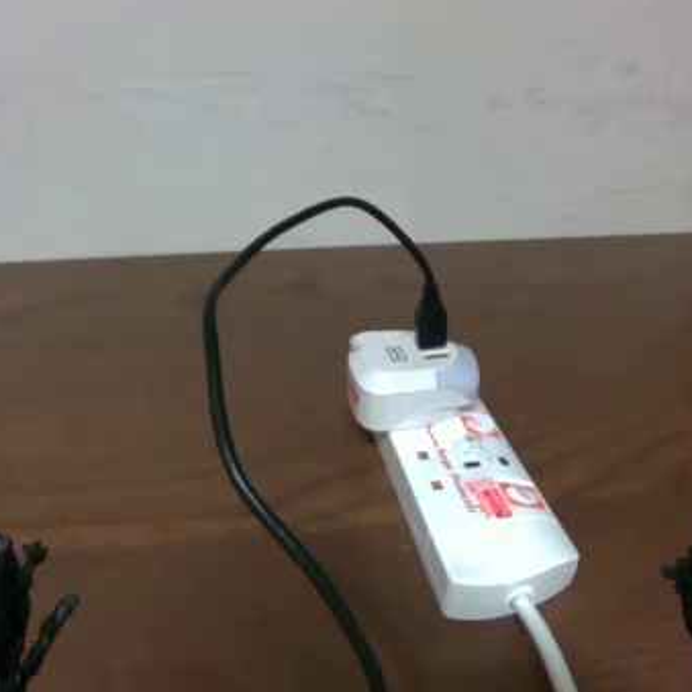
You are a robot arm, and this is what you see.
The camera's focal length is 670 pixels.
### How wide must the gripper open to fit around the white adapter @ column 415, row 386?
I'd estimate 2.7 inches.

